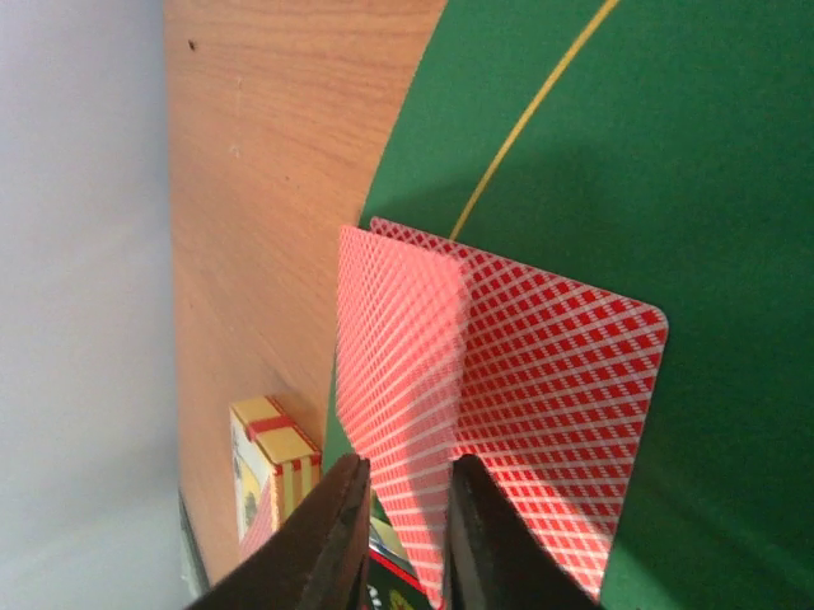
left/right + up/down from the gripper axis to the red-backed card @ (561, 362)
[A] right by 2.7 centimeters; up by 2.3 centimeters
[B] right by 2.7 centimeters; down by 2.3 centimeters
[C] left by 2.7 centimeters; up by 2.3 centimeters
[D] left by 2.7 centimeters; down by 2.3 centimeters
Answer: [A]
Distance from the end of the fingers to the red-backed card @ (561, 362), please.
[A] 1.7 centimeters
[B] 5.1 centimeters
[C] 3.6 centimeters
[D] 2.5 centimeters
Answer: [C]
